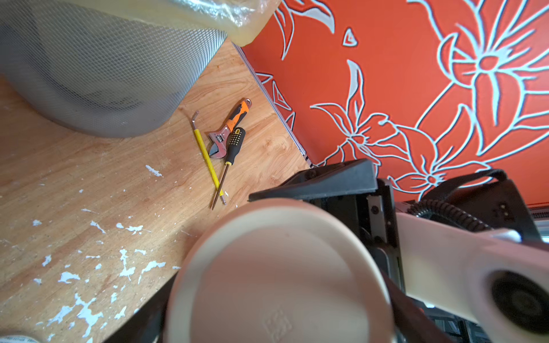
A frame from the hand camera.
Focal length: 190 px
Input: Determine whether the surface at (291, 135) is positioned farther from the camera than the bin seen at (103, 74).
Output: Yes.
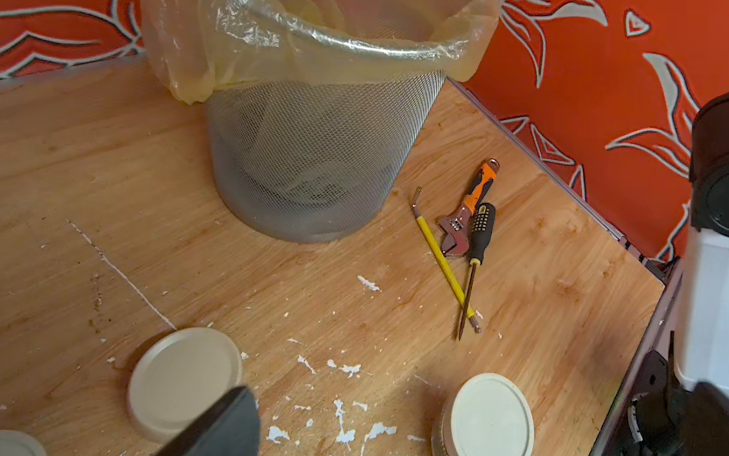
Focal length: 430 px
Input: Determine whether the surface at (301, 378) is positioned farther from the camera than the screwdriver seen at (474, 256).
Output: No.
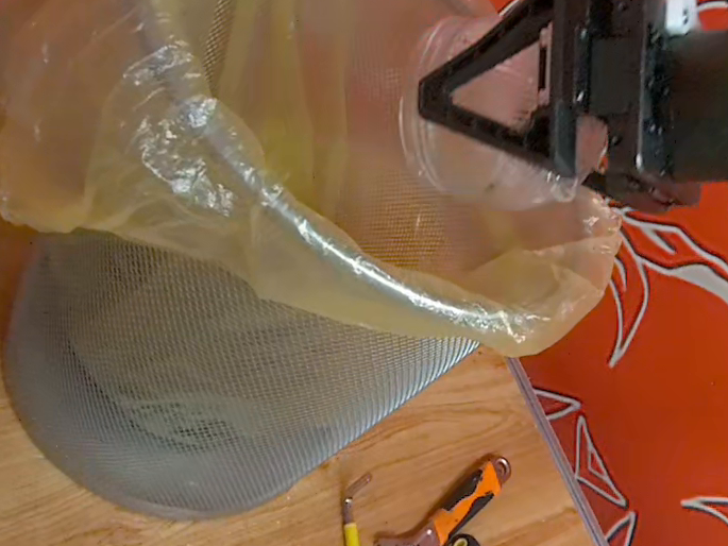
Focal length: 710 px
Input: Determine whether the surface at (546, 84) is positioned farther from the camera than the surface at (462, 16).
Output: No.
